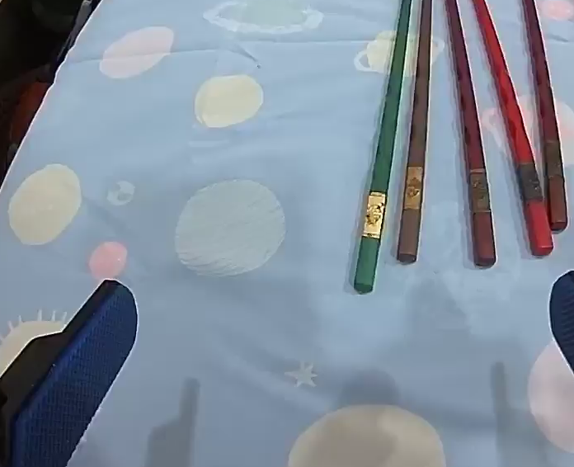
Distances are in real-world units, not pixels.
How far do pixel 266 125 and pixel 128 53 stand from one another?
0.381 ft

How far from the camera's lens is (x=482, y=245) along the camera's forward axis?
0.586ft

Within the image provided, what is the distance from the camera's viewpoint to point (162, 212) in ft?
0.730

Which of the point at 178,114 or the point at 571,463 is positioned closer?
the point at 571,463

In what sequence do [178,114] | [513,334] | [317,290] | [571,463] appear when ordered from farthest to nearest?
[178,114] > [317,290] > [513,334] > [571,463]

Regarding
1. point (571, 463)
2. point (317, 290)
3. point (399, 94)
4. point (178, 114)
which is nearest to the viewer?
point (571, 463)

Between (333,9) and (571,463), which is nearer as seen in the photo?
(571,463)

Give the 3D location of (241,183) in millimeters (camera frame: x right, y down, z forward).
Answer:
(-20, -21, 220)

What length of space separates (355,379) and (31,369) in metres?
0.115

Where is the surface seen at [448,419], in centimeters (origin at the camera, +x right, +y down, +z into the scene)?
(5.2, 6.5, 15.8)

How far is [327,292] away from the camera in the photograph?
0.189m

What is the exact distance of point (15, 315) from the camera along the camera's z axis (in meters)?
0.214

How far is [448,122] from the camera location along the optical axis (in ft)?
0.690

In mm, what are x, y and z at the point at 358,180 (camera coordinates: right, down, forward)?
(29, -22, 208)

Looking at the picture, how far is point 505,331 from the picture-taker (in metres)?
0.166

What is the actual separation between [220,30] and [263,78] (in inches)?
2.08

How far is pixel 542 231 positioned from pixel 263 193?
114 mm

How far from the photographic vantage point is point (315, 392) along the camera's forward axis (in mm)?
173

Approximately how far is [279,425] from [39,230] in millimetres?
150

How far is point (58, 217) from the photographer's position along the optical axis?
0.235m

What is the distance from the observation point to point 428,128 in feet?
0.693

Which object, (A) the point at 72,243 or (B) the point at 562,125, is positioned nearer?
(B) the point at 562,125
